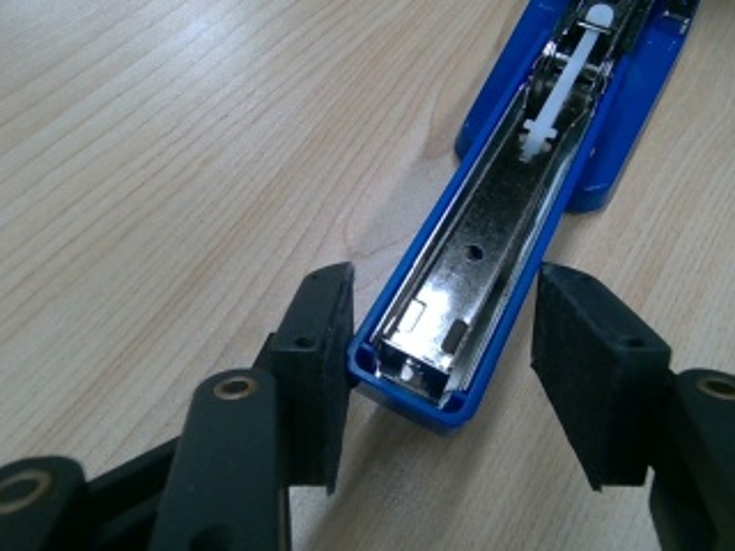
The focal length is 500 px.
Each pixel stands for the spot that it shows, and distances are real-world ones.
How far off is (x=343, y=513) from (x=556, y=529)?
0.048 metres

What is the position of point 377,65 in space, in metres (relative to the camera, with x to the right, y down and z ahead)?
(0.004, -0.076, 0.179)

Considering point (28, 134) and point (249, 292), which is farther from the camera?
point (28, 134)

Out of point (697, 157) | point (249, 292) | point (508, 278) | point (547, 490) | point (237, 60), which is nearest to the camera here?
point (508, 278)

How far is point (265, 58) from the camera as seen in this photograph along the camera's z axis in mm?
181

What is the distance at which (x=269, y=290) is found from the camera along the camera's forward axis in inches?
5.40

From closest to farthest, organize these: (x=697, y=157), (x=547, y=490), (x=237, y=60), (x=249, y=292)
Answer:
(x=547, y=490) < (x=249, y=292) < (x=697, y=157) < (x=237, y=60)

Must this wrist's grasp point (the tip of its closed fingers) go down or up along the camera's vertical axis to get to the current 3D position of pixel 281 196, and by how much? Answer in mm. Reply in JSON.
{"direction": "up", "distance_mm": 31}

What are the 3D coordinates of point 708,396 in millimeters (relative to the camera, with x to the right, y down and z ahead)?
(43, 15, 60)

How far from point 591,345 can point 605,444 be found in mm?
14

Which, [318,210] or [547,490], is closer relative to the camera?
[547,490]

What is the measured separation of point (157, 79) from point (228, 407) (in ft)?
0.499

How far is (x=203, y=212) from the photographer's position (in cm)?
15.0

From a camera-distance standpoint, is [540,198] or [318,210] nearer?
[540,198]

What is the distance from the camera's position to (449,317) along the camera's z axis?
97 millimetres

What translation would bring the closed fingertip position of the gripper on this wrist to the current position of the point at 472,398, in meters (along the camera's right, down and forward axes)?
(0.004, 0.015, -0.022)

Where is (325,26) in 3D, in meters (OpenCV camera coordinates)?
(-0.016, -0.095, 0.190)

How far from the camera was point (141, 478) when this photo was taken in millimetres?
66

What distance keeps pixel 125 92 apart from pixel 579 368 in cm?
17.0

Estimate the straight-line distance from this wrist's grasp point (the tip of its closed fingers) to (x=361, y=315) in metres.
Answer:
0.027

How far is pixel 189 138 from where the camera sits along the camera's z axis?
163mm

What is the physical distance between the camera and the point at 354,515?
4.35 inches

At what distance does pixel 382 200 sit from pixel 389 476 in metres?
0.078

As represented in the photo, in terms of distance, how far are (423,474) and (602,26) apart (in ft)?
0.432

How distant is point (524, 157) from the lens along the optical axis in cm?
11.1

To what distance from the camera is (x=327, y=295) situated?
0.085 meters

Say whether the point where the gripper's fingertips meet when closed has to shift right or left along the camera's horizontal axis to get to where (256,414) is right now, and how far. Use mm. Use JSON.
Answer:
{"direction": "left", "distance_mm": 29}
